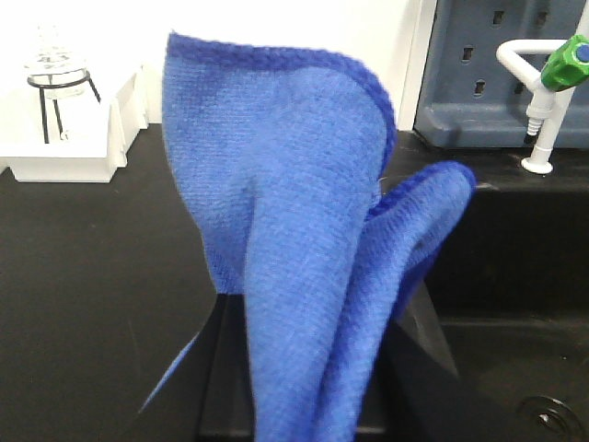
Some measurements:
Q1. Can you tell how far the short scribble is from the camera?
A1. no short scribble visible

